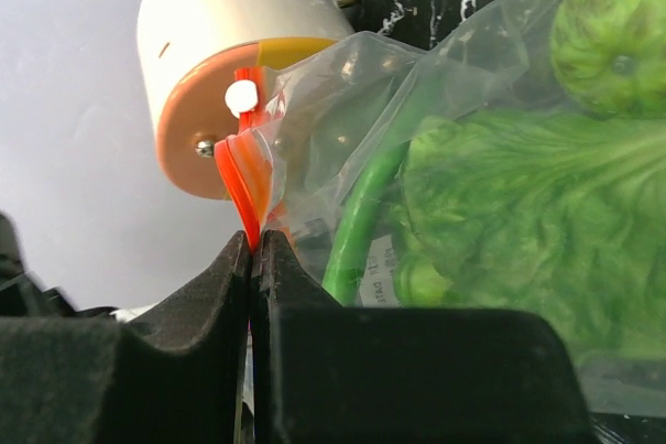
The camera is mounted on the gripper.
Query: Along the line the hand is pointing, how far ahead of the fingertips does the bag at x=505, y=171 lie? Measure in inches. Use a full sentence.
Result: Moving straight along its axis, the tool tip reaches the level of the bag at x=505, y=171 after 2.9 inches.
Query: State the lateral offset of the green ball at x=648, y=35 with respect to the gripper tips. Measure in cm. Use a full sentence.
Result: The lateral offset of the green ball at x=648, y=35 from the gripper fingertips is 20.5 centimetres to the right.
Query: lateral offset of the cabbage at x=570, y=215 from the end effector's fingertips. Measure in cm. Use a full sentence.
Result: The left/right displacement of the cabbage at x=570, y=215 relative to the tool tip is 15.0 centimetres to the right.
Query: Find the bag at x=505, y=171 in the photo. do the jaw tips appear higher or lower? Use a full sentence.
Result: The jaw tips are lower in the photo.
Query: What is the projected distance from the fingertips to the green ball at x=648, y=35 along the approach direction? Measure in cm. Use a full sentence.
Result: Projected onto the approach axis, the distance from the fingertips to the green ball at x=648, y=35 comes to 13.3 centimetres.
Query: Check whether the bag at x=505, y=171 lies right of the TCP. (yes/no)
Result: yes
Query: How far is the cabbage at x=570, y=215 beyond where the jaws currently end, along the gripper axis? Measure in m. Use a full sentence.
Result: The approach-axis offset between the TCP and the cabbage at x=570, y=215 is 0.051 metres.
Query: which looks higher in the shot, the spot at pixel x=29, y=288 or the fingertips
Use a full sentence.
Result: The fingertips are higher in the shot.
